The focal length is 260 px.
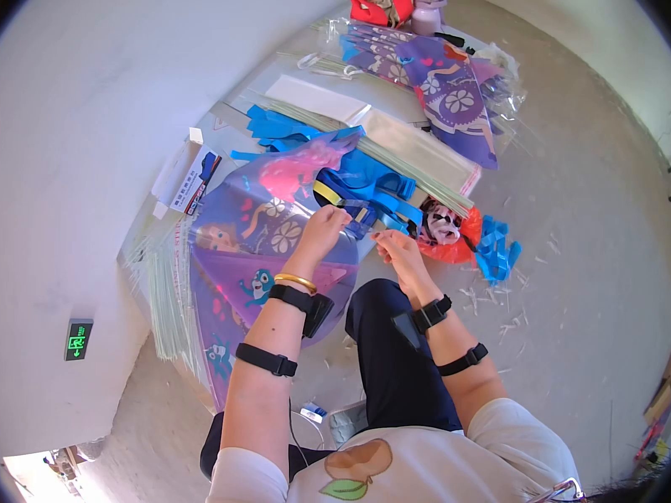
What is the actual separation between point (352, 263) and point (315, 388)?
75.2 cm

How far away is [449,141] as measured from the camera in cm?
57.8

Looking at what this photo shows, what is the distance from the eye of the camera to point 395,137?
0.60 meters

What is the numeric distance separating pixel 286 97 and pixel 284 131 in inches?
5.77

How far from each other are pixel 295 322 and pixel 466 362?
268 millimetres

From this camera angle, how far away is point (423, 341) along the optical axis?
40.0 cm

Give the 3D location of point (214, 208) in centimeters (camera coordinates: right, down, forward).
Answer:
(-36.1, -13.0, 70.4)

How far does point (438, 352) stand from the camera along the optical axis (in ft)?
1.24

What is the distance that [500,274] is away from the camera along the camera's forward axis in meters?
0.92

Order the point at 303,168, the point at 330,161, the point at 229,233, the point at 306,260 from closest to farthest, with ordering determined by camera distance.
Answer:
the point at 306,260
the point at 303,168
the point at 330,161
the point at 229,233

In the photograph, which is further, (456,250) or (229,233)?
(456,250)

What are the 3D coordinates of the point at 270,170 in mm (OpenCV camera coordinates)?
(-156, -194, 587)

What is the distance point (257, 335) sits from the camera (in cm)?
31.0

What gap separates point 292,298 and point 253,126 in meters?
0.64

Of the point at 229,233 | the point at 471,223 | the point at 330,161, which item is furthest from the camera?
the point at 471,223

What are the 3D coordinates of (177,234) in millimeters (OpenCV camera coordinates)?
(-527, -58, 745)

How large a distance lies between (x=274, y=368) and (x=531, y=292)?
3.626 ft

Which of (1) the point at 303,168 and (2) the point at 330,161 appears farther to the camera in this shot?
(2) the point at 330,161

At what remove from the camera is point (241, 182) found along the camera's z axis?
678 millimetres

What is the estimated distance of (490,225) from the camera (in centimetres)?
94.5

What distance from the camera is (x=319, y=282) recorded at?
588 millimetres

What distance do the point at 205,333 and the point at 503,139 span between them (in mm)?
1006
